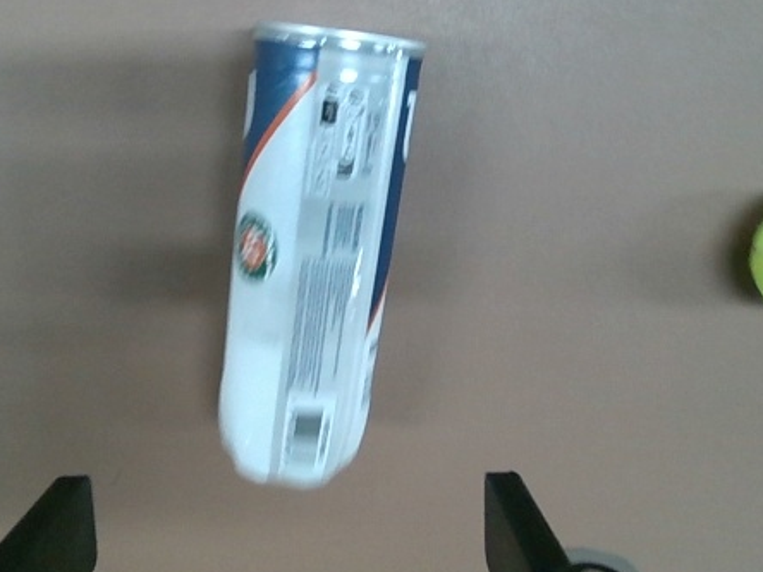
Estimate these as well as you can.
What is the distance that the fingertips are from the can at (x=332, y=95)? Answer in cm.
15.8cm.
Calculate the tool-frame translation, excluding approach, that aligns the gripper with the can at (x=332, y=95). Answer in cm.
Right: 1.1cm and up: 10.6cm.
